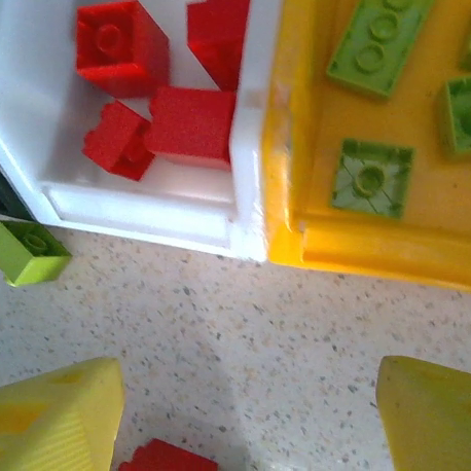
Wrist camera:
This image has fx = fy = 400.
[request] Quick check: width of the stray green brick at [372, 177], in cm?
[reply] A grasp on the stray green brick at [372, 177] requires a jaw opening of about 3.0 cm.
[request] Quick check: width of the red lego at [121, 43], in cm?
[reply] A grasp on the red lego at [121, 43] requires a jaw opening of about 4.7 cm.
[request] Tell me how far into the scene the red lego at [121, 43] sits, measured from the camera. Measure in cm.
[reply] From the lens, the red lego at [121, 43] is about 18.7 cm away.
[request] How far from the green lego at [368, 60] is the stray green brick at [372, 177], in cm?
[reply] The distance separating the stray green brick at [372, 177] and the green lego at [368, 60] is roughly 5.9 cm.
